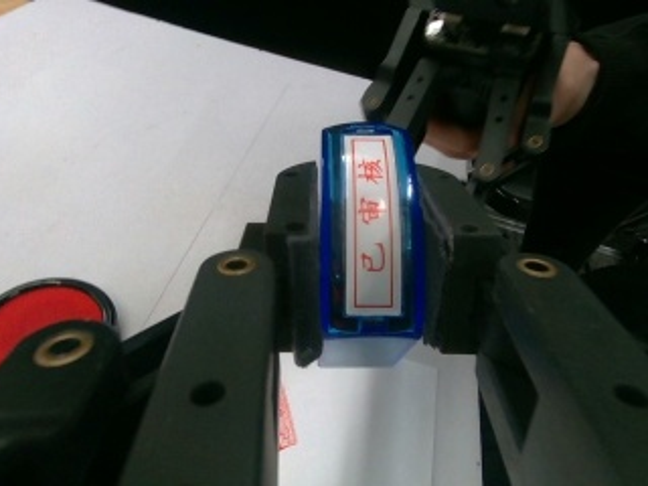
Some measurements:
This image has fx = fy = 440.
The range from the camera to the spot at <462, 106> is 21.5 cm.
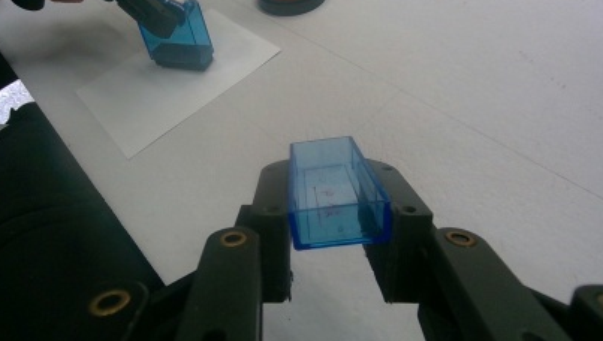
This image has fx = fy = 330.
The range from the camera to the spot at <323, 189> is 8.8 cm.
